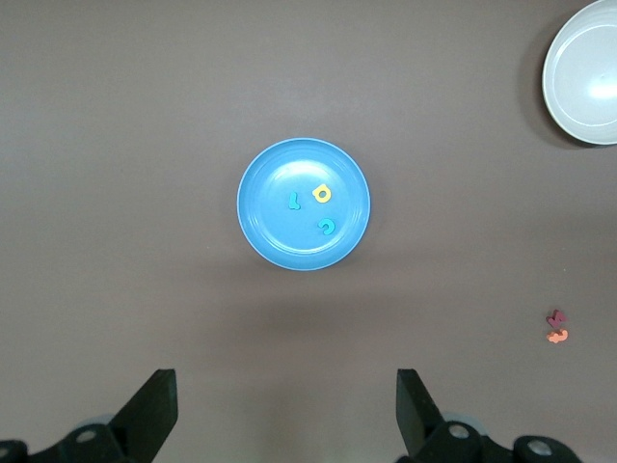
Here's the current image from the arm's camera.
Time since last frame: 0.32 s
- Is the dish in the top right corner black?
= No, it's white.
- What's the actual width across the blue plate at (279, 231)? Measure in cm. Number only.
= 19.9
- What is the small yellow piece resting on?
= The small yellow piece is on the blue plate.
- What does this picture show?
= A robot gripper is above a plain greyish surface that has a blue plate with small colourful pieces on it, part of a white dish, and two more small pieces off to the right.
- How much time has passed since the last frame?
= It has been 0.32 s since the last frame.
